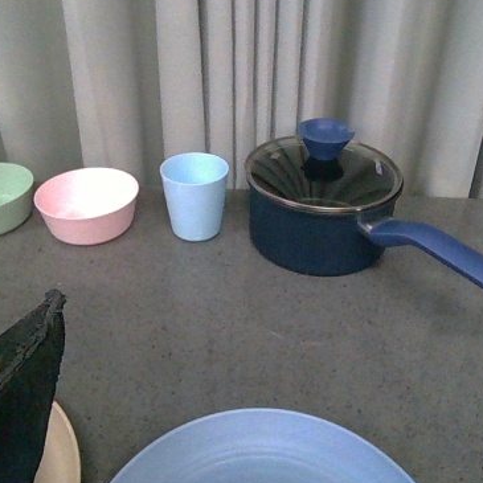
How far is the long blue handle at 392,232 displaced sideways from the gripper fingers?
=> Right: 13.6 centimeters.
Figure out if the end effector must move up or down in its own image frame to point at the light blue round matte plate at 252,457.
=> Down.
how much further does the gripper need to advance to be level with the light blue round matte plate at 252,457
=> Roughly 14.6 centimeters.
